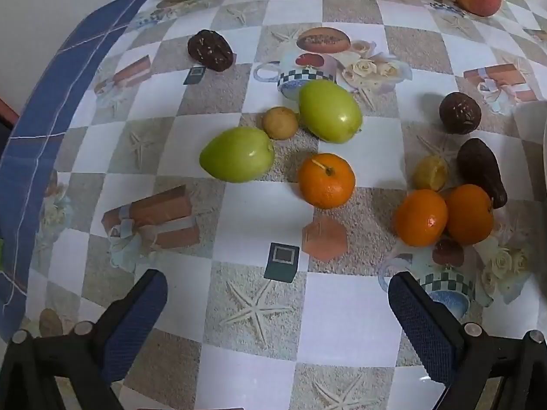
Query: To close the gap between the dark brown fruit at <460, 112> and the orange at <325, 177> by moving only the orange at <325, 177>, which way should the arm slide it in the image, right or left?
Result: right
Query: Suppose a light puff of air blows the small brownish-yellow round fruit at <279, 122> slightly toward the camera's left. Do the small brownish-yellow round fruit at <279, 122> and the dark brown fruit at <460, 112> end up further apart or closer together?
Result: further apart
